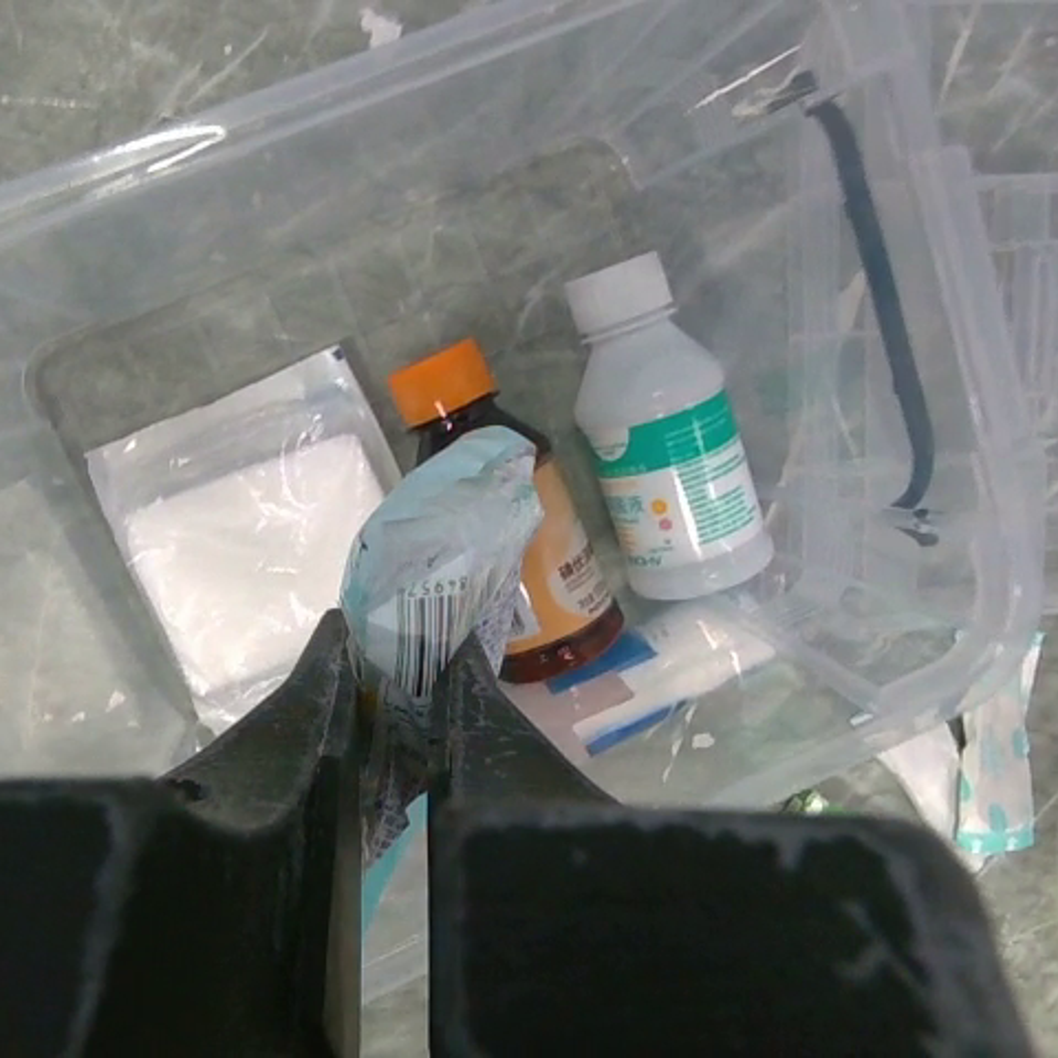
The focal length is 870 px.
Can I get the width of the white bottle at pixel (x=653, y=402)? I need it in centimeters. I'd put it at 4.0 centimeters.
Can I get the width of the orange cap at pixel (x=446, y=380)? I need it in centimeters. I'd put it at 1.5 centimeters.
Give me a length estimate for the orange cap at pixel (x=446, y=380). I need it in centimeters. I make the orange cap at pixel (x=446, y=380) about 2.7 centimeters.
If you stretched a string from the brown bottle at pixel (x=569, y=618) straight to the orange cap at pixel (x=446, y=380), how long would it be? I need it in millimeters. Best guess: 76 millimeters.
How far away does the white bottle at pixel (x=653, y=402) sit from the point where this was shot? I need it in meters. It's about 0.244 meters away.
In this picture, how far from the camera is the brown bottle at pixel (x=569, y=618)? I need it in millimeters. It's about 249 millimeters away.
